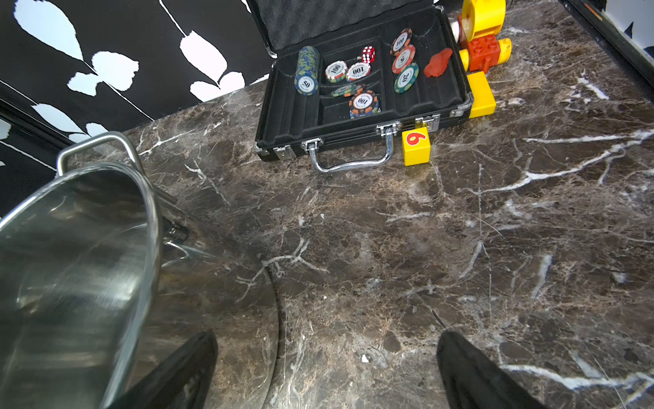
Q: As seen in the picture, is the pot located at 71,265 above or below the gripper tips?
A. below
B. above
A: B
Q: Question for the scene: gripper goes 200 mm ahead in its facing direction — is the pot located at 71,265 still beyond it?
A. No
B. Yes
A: A
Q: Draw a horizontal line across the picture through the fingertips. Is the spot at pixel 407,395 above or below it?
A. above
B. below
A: B
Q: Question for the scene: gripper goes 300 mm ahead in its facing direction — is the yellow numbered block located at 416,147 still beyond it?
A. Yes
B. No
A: B
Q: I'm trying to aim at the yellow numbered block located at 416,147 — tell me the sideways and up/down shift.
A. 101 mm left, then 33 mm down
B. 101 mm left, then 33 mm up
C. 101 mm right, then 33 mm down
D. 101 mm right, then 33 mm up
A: D
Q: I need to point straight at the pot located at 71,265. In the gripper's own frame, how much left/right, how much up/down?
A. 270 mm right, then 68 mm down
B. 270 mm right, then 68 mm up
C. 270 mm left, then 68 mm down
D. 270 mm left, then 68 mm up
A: C
